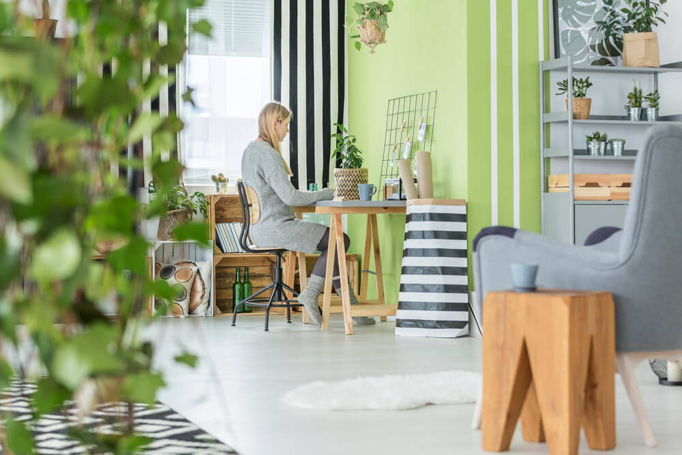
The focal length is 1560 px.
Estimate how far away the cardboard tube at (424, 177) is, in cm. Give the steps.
Edges: (423, 151), (426, 198)
Actual size ≈ 28.4 cm
Size in the image = √((426 − 423)² + (198 − 151)²) = 47 px
Depth = focal length × actual size ÷ size in the image = 1560 × 28.4 ÷ 47 = 942.6 cm
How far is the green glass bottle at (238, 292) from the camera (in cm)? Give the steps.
Edges: (238, 267), (237, 312)
Actual size ≈ 33.8 cm
Size in the image = √((238 − 237)² + (312 − 267)²) = 45 px
Depth = focal length × actual size ÷ size in the image = 1560 × 33.8 ÷ 45 = 1171.7 cm
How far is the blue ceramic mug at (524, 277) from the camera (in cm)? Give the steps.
Edges: (524, 263), (524, 291)
Actual size ≈ 7.0 cm
Size in the image = 291 − 263 = 28 px
Depth = focal length × actual size ÷ size in the image = 1560 × 7.0 ÷ 28 = 390.0 cm
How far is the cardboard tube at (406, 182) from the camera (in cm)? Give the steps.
Edges: (402, 159), (412, 199)
Actual size ≈ 25.0 cm
Size in the image = √((412 − 402)² + (199 − 159)²) = 41 px
Depth = focal length × actual size ÷ size in the image = 1560 × 25.0 ÷ 41 = 951.2 cm
